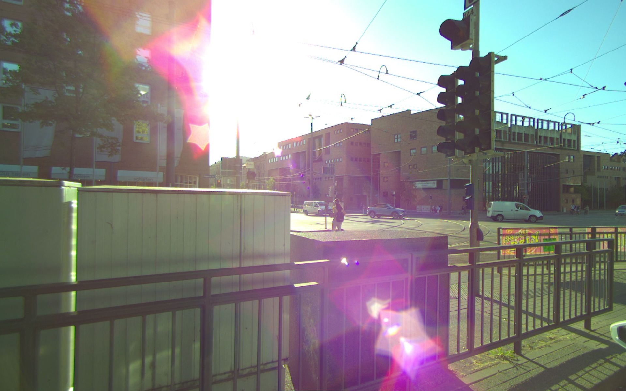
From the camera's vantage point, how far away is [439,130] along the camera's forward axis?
17.5 feet

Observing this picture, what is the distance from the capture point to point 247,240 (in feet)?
39.8

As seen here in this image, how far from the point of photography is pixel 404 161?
6988 cm

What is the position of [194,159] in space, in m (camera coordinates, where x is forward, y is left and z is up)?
(27.11, 10.18, 3.15)

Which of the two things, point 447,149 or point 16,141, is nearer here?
point 447,149

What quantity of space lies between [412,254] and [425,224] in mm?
13520

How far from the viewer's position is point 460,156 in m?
5.21

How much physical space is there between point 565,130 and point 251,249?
90.9 m

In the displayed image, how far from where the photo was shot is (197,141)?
1072 inches

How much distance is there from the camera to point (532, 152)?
66141mm

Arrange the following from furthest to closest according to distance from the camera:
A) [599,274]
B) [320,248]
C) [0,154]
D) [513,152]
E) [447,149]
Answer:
[513,152]
[0,154]
[320,248]
[599,274]
[447,149]

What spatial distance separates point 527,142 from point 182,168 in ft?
244

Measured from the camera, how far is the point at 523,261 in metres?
7.44

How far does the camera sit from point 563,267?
7.43 metres

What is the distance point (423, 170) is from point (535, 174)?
2326cm

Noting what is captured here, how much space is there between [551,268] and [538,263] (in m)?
0.86

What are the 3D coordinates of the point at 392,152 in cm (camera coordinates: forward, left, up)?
(7344, -1763, 992)

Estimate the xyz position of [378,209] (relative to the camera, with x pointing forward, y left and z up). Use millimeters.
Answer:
(34713, -6772, -1195)

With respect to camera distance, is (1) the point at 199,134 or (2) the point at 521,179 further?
(2) the point at 521,179

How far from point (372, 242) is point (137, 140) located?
2146cm

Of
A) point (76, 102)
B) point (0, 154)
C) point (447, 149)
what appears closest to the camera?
point (447, 149)

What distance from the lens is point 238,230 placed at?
17.1m
